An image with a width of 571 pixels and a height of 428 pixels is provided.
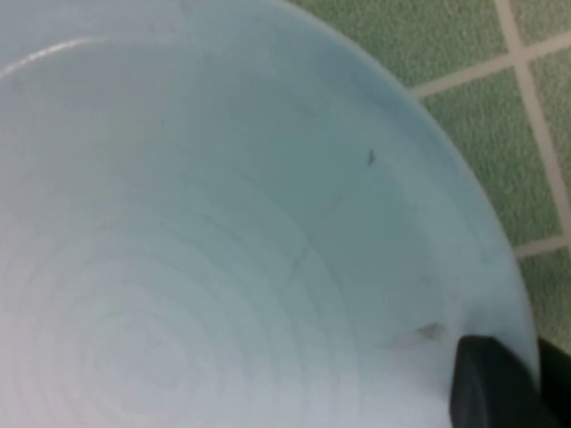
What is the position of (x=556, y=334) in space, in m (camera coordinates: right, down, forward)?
(0.070, 0.031, 0.147)

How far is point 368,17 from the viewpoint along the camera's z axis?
0.147 meters

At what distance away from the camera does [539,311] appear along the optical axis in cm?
14.8

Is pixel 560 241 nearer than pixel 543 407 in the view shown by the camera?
No

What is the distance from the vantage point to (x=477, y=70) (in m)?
0.144

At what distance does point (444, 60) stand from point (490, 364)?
8.1 cm

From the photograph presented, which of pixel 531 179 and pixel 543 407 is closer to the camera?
pixel 543 407

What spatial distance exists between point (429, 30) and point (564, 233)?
2.45 inches

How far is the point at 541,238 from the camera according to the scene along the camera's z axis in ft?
0.478

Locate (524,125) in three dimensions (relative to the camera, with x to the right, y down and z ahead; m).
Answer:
(0.060, -0.022, 0.143)

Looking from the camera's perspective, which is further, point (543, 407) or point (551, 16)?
point (551, 16)

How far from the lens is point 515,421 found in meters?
0.081

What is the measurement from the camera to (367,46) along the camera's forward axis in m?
0.147

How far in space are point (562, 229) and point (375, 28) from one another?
71 mm

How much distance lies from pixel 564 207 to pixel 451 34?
5.3cm

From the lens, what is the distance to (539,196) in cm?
14.5

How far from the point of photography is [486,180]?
0.146m

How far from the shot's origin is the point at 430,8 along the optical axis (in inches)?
5.69

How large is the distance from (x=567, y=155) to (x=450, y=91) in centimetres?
3.3

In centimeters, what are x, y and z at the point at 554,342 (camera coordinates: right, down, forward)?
(7.0, 3.4, 14.8)
